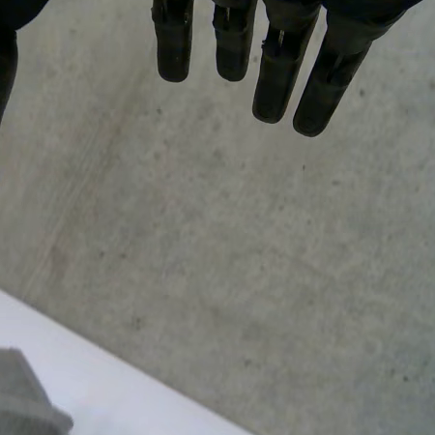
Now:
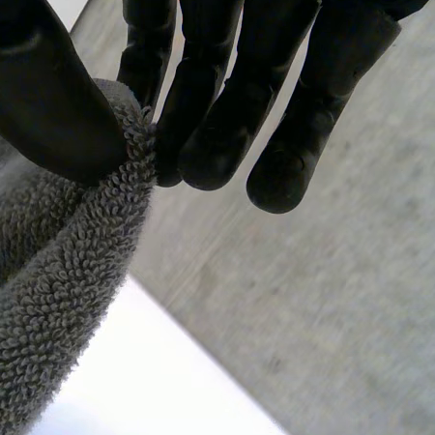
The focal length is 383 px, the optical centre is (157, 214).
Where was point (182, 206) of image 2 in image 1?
[19, 191]
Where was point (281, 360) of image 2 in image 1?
[140, 317]
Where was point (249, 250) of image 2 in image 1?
[92, 223]
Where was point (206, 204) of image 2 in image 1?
[43, 185]
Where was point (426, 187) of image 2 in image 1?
[226, 137]
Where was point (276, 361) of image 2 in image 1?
[137, 319]
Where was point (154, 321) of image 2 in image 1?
[10, 315]
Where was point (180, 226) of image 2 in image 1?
[20, 214]
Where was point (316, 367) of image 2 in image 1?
[171, 314]
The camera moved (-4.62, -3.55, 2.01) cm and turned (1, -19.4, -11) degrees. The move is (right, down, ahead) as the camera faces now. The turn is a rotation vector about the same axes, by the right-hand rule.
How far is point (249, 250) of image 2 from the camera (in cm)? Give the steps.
Same point in image 1: (92, 223)
Lens distortion: small
Without the rotation = (92, 223) rotated by (-1, 19.4, 11) degrees = (221, 230)
Shift in x = 221 - 249 = -28 px
Pixels from centre = 221 - 157 = 64 px
Depth = (focal length × move right - pixels from centre × move ahead) / shift = (383 × (-4.62) - 64 × 2.01) / (-28) = (-1769.46 - 128.64) / (-28) = -1898.1 / (-28) = 67.8 cm
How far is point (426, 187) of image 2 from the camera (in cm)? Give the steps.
Same point in image 1: (226, 137)
Lens distortion: too large to triangulate
Depth ≈ 55.3 cm
